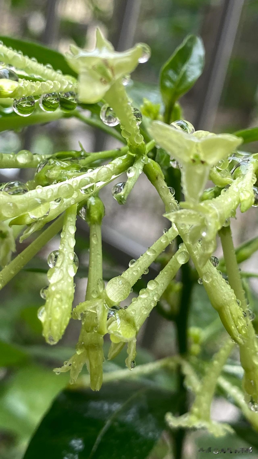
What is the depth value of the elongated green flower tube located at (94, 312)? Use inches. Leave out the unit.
2.1
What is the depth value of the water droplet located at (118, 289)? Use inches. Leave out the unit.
2.1
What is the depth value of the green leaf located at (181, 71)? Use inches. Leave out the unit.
3.3
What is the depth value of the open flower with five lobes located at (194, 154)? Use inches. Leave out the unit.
1.8
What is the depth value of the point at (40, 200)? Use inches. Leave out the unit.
2.1
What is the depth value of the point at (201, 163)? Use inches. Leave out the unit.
1.8
